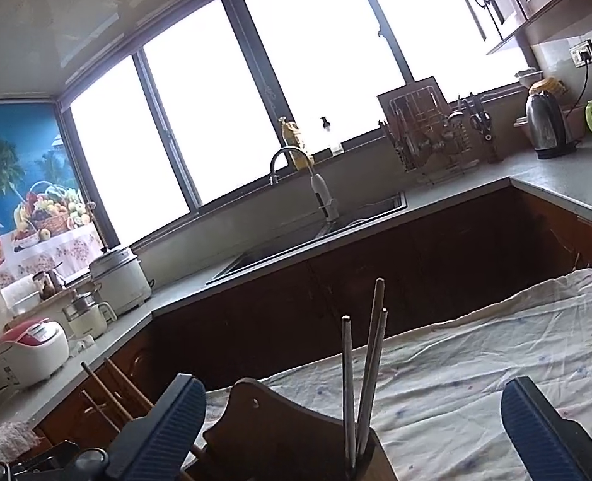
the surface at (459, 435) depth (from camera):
319 millimetres.
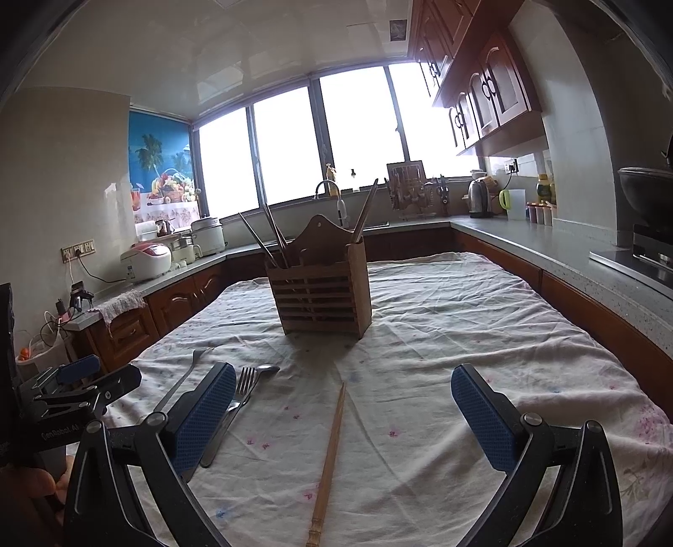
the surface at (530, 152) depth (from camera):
1041 millimetres.
